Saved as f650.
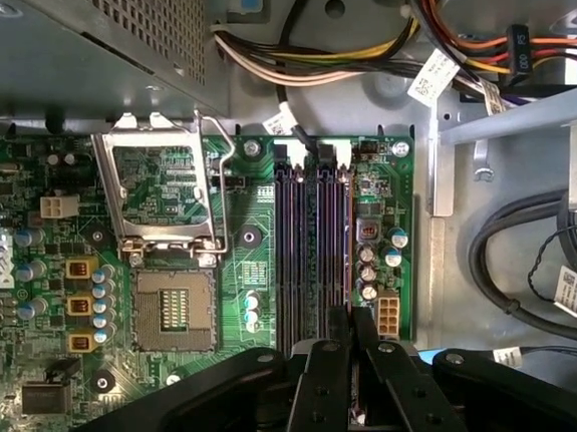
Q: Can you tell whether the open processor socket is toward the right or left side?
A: left
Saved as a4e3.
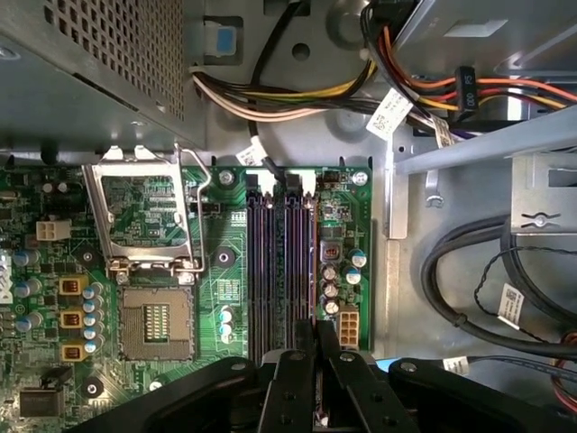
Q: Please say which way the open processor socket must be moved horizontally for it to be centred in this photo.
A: right
